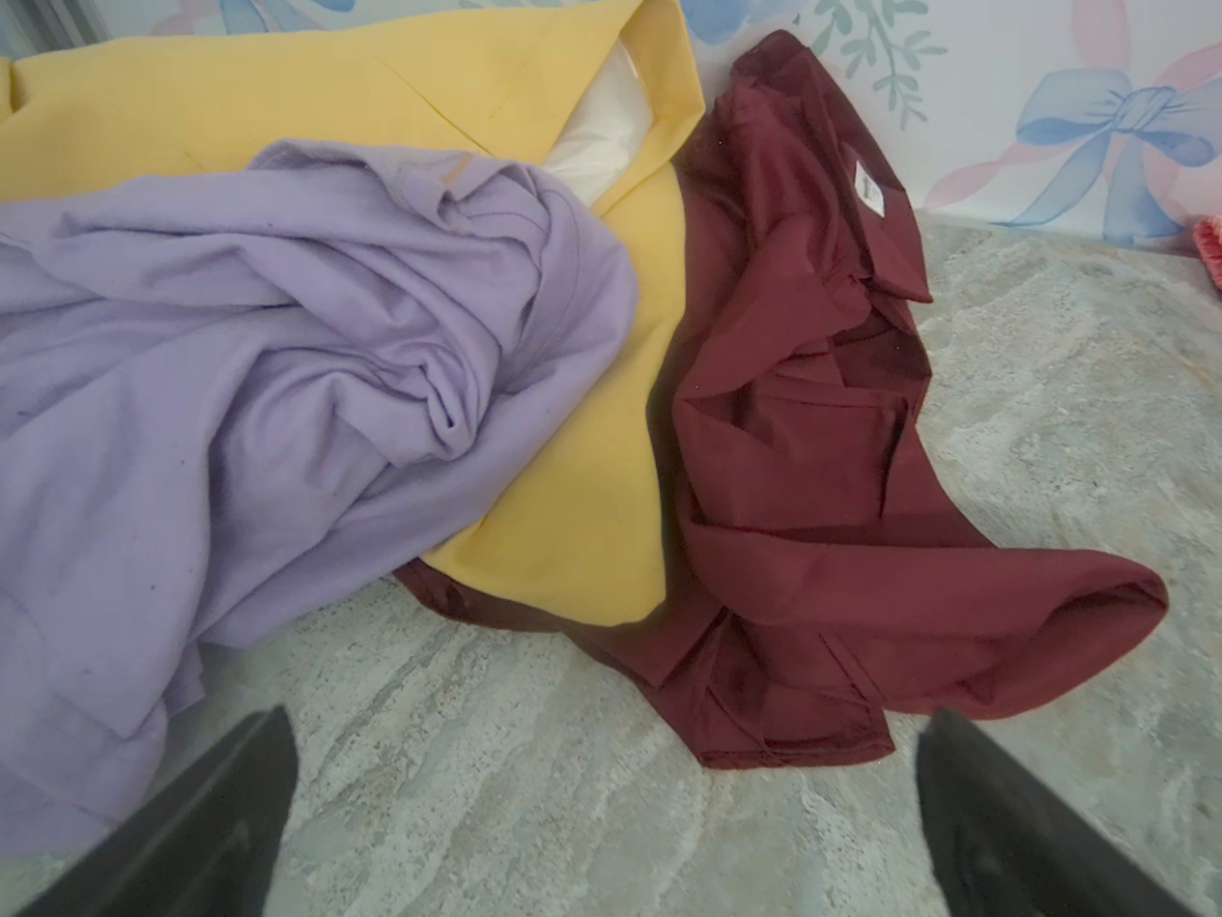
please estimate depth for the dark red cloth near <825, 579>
23.6 cm.
